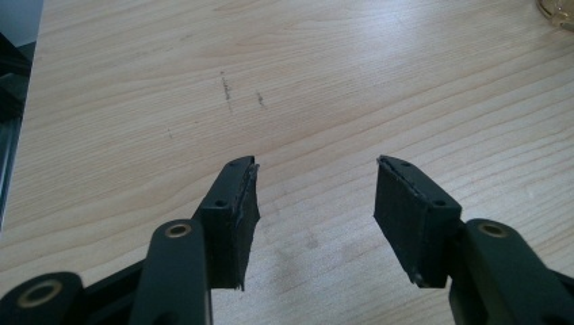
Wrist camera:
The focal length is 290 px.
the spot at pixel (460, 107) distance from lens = 17.7 centimeters
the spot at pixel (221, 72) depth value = 21.8 centimeters
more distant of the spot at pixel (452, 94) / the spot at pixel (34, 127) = The spot at pixel (34, 127)
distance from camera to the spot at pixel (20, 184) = 18.9 centimeters
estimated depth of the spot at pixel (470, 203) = 14.7 centimeters
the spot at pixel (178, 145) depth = 18.9 centimeters
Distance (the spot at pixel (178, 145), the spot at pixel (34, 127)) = 11.9 centimeters
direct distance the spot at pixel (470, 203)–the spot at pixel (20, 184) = 26.8 centimeters
